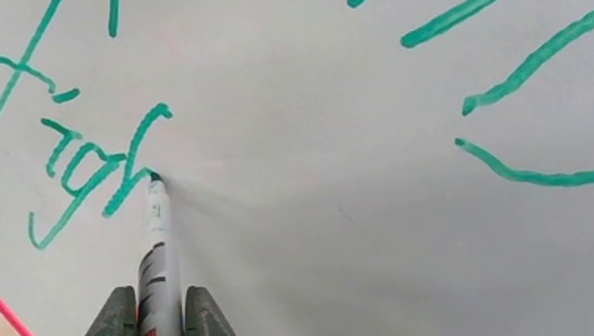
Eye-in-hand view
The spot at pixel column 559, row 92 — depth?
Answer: 137 millimetres
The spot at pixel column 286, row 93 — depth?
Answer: 162 millimetres
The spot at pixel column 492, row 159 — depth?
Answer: 147 millimetres
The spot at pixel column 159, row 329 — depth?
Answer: 111 millimetres
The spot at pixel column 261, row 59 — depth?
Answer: 161 millimetres
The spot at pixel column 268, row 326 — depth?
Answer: 192 millimetres
